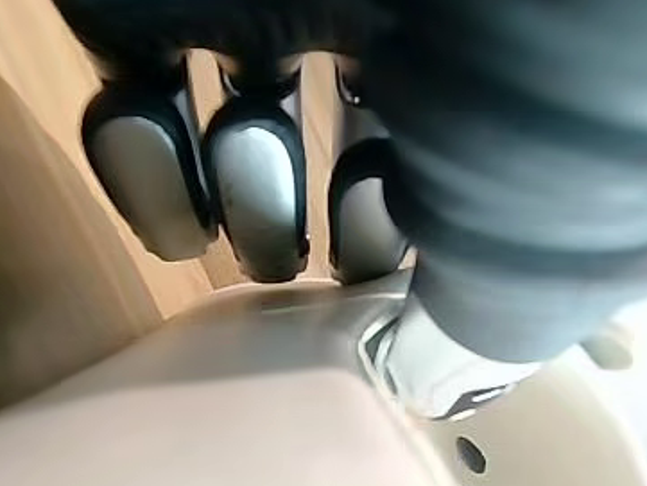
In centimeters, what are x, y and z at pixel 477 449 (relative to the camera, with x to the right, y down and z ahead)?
(2.8, 3.7, 9.3)

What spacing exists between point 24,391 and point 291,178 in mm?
60

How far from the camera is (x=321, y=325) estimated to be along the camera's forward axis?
0.264ft

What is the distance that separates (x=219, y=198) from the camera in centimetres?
8.4

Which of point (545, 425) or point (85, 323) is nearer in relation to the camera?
point (545, 425)

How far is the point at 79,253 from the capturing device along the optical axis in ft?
0.392

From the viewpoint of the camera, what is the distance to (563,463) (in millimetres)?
86

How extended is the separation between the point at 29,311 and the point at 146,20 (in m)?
0.063

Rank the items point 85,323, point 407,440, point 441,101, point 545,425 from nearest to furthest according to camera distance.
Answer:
1. point 441,101
2. point 407,440
3. point 545,425
4. point 85,323

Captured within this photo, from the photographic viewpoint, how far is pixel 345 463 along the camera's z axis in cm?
5.9

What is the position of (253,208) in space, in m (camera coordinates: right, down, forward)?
(-0.011, -0.005, 0.085)

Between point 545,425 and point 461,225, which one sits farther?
point 545,425

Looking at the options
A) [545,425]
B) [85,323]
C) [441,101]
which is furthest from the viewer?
[85,323]

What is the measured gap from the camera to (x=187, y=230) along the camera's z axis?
86mm

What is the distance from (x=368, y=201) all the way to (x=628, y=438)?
0.194ft

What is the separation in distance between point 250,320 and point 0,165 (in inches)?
2.54

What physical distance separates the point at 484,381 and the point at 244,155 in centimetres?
4.4

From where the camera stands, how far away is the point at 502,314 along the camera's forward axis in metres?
0.055

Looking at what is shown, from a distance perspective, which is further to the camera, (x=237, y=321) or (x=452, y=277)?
(x=237, y=321)

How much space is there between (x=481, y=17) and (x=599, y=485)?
7.6 cm

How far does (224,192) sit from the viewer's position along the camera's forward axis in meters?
0.082

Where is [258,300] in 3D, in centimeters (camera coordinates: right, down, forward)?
(-1.1, 1.0, 9.1)

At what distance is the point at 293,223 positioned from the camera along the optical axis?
8.8 cm
